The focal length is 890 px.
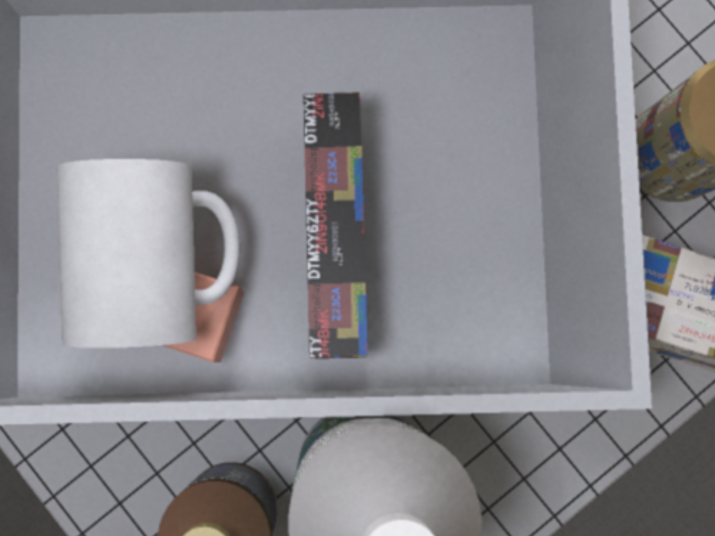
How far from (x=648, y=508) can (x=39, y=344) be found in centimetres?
96.7

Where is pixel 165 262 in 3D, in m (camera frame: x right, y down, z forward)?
(-0.111, -0.003, 0.515)

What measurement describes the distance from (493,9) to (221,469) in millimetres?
388

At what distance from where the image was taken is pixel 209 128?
655mm

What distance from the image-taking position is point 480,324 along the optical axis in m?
0.65

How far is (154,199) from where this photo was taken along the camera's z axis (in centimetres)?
51.1

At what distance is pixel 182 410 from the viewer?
46.8 cm

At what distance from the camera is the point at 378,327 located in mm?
645

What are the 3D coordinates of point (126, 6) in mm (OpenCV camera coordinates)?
(-168, -190, 647)

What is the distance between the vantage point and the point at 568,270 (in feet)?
1.95

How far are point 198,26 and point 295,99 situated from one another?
0.09 m

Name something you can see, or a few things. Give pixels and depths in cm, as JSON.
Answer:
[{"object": "bottle", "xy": [381, 519], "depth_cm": 33.9}]

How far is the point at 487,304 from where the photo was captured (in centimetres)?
65.0

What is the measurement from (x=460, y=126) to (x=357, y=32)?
0.341 ft

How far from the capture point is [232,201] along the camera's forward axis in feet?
2.13
